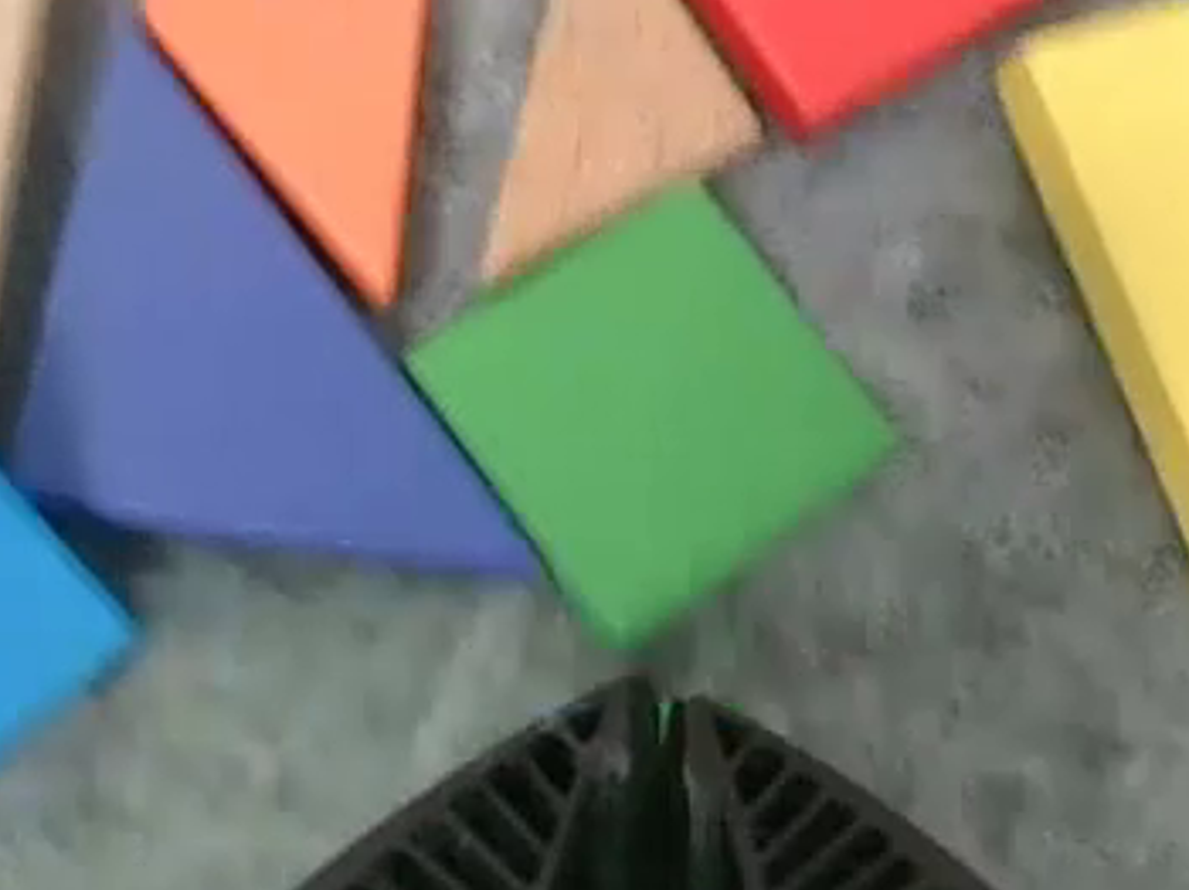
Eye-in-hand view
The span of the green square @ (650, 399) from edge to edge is 3.5 cm.
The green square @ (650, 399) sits 14.8 cm from the camera.
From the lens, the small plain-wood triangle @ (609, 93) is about 15.4 cm away.
